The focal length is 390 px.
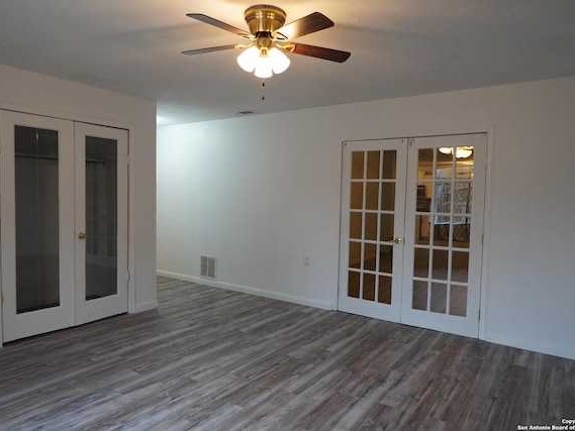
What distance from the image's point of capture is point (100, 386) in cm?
295

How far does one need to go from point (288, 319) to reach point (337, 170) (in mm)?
1930

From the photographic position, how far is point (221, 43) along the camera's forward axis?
3.01m

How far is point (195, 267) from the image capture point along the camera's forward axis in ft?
20.8

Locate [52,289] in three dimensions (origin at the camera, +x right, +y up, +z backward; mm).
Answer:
(-2425, -759, -3995)

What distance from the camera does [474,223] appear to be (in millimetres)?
4128

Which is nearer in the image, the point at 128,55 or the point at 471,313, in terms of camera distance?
the point at 128,55

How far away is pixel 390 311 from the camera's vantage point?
4.64m

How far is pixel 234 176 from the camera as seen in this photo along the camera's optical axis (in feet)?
19.2

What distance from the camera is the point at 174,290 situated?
5.88 m

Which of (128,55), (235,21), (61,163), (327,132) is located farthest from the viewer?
(327,132)

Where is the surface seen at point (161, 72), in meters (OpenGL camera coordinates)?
(-1.18, 1.34, -3.63)

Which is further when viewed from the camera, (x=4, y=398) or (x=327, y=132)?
(x=327, y=132)

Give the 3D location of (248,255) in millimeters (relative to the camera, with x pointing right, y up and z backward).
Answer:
(-582, -595, -5764)

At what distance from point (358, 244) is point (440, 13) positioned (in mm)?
2918

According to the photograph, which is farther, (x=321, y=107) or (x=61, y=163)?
(x=321, y=107)

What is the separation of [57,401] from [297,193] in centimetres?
350

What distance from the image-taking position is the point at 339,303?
16.4 ft

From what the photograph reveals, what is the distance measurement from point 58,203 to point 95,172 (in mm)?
535

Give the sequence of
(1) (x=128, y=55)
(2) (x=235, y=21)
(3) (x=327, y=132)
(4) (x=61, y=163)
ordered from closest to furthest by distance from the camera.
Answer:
(2) (x=235, y=21), (1) (x=128, y=55), (4) (x=61, y=163), (3) (x=327, y=132)

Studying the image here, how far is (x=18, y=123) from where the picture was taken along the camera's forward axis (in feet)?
12.0

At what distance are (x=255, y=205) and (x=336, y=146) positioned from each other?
1.49 meters

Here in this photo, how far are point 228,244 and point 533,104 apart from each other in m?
4.17
